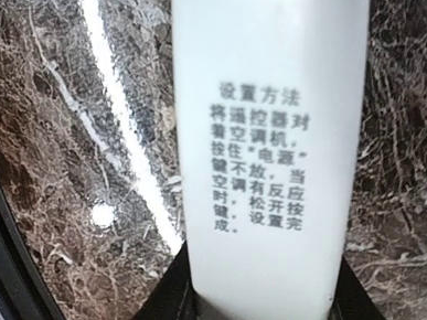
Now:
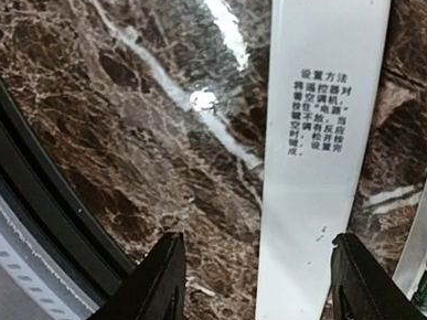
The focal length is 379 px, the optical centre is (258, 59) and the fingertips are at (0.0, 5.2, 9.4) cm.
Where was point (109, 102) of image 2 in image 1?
[32, 102]
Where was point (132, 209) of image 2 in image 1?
[28, 180]
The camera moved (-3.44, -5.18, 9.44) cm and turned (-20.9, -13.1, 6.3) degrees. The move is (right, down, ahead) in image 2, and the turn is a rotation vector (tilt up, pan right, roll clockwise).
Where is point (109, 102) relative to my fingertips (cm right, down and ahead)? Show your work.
Same point in image 1: (32, 102)
Lens distortion: too large to triangulate
Estimated depth ≈ 11.8 cm
Right of the camera ≈ -4.9 cm
Down from the camera ≈ 1.4 cm
From the fingertips = (right, down, depth) - fingertips = (-4.9, 1.4, 11.8) - (0.0, 5.2, 9.4) = (-4.9, -3.8, 2.4) cm
If I closed now, would that point be between the fingertips? no
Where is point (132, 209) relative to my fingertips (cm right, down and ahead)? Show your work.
Same point in image 1: (28, 180)
Lens distortion: too large to triangulate
Estimated depth ≈ 13.5 cm
Right of the camera ≈ -4.9 cm
Down from the camera ≈ 5.9 cm
From the fingertips = (right, down, depth) - fingertips = (-4.9, 5.9, 13.5) - (0.0, 5.2, 9.4) = (-4.9, 0.7, 4.1) cm
If I closed now, would that point be between the fingertips? no
